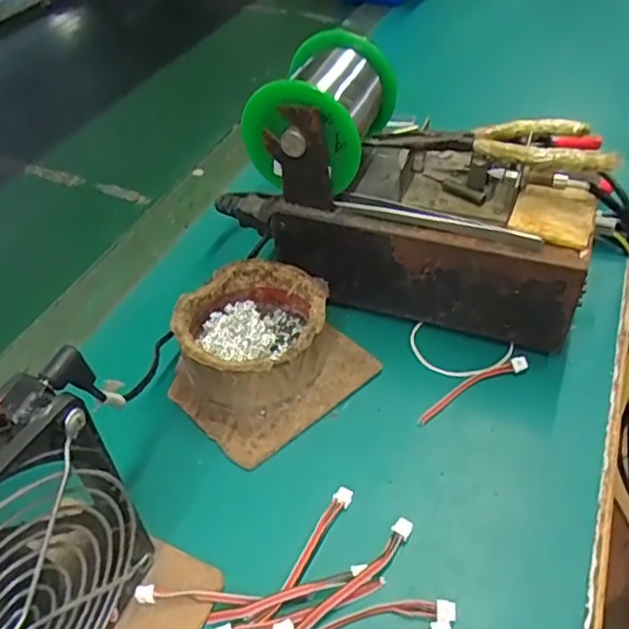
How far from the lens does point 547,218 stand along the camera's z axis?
34.0 centimetres

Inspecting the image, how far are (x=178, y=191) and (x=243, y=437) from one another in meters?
0.26

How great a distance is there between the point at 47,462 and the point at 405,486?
17.5cm

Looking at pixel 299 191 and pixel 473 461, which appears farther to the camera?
pixel 299 191

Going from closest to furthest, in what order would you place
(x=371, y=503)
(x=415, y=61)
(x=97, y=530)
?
(x=97, y=530)
(x=371, y=503)
(x=415, y=61)

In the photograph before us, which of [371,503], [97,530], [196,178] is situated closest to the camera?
[97,530]

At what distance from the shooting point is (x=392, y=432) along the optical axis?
0.34m

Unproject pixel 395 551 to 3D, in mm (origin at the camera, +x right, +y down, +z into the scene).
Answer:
(37, 109, 286)

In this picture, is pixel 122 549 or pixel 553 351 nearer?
pixel 122 549

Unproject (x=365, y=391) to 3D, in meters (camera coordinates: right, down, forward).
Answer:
(0.029, 0.044, 0.354)

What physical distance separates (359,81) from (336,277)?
4.54 inches

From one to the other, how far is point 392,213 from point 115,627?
0.25m

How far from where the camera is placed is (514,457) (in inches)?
12.92

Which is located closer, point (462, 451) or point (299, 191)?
point (462, 451)

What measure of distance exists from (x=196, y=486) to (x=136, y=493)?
3.0 cm

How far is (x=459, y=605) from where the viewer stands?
0.887ft

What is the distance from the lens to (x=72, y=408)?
0.20m

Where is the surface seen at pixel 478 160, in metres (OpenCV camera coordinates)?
(0.093, -0.087, 0.354)

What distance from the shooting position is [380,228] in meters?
0.35

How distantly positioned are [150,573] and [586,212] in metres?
0.29

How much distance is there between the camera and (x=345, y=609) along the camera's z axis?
0.885 ft

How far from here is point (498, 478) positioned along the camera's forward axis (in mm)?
315

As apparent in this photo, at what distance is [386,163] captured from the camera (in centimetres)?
38.9
